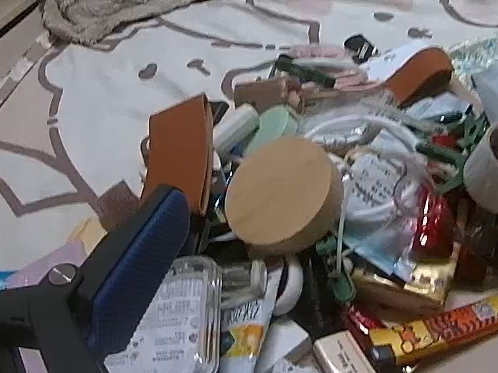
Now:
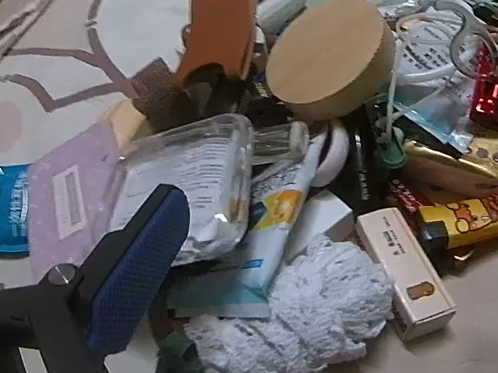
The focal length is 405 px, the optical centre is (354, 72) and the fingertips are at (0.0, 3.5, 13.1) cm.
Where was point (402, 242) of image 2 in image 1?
[355, 363]
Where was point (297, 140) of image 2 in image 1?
[257, 278]
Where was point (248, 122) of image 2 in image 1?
[212, 265]
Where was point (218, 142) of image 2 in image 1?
[188, 278]
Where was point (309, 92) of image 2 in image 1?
[266, 232]
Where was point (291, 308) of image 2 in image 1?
out of view
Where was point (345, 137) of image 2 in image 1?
[300, 271]
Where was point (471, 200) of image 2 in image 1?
[415, 321]
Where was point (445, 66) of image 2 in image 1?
[390, 202]
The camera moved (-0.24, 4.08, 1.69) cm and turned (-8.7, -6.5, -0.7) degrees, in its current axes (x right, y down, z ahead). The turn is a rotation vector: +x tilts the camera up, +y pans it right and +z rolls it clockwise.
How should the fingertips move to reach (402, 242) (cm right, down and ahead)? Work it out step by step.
In image 1: (355, 363)
Lens distortion: too large to triangulate
Estimated depth ≈ 15.2 cm
Right of the camera ≈ 1.9 cm
Down from the camera ≈ 6.8 cm
From the fingertips = (right, down, depth) - fingertips = (1.9, 6.8, 15.2) - (0.0, 3.5, 13.1) = (1.9, 3.3, 2.1) cm
Between the fingers? no
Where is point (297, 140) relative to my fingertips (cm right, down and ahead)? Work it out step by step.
In image 1: (257, 278)
Lens distortion: too large to triangulate
Estimated depth ≈ 16.5 cm
Right of the camera = (x - centre x) * depth / focal length = (297 - 354) * 16.5 / 405 = -2.3 cm
Down from the camera = (y - centre y) * depth / focal length = (140 - 72) * 16.5 / 405 = 2.8 cm
From the fingertips = (right, down, depth) - fingertips = (-2.3, 2.8, 16.5) - (0.0, 3.5, 13.1) = (-2.3, -0.7, 3.4) cm
Between the fingers? no
